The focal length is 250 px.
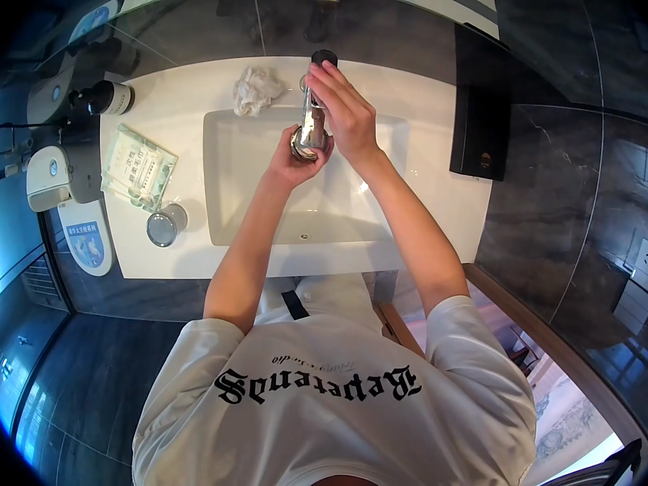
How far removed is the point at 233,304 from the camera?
13.76 inches

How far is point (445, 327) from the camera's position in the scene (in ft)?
0.983

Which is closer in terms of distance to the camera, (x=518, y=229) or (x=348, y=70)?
(x=348, y=70)

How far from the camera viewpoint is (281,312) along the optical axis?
52.2 cm

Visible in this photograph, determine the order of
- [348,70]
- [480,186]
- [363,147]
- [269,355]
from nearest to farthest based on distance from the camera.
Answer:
[269,355], [363,147], [348,70], [480,186]

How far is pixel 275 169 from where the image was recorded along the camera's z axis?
43.0 cm

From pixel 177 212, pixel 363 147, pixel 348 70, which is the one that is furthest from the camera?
pixel 177 212

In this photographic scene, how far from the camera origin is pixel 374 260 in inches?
25.51

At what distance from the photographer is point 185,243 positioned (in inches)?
21.76

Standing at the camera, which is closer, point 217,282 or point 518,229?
point 217,282

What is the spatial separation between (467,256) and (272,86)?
29.31 inches

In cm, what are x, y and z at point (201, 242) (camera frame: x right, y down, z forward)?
(-30.2, 0.0, 56.1)

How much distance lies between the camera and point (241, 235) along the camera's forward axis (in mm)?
388

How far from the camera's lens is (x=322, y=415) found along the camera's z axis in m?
0.203

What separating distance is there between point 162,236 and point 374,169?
1.455 feet

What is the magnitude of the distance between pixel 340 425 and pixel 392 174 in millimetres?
354

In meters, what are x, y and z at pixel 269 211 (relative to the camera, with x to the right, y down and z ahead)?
(-0.090, -0.053, 0.404)

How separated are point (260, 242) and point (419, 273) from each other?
0.261 m

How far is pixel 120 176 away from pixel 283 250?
471 mm

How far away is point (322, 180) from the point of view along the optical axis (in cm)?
69.2

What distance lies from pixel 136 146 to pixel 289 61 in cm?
39.9

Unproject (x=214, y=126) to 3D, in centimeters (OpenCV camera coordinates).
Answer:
(-26.4, -27.5, 50.4)

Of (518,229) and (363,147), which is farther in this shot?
(518,229)
